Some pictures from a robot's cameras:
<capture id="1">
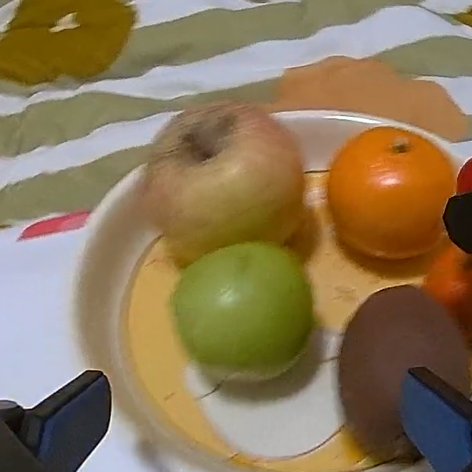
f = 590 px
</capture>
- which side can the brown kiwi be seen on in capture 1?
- Right.
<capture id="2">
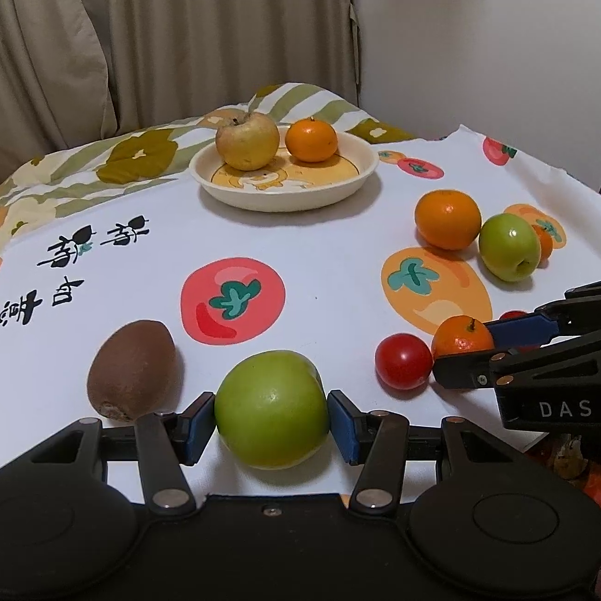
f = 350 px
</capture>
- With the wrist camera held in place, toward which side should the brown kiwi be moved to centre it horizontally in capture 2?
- Right.
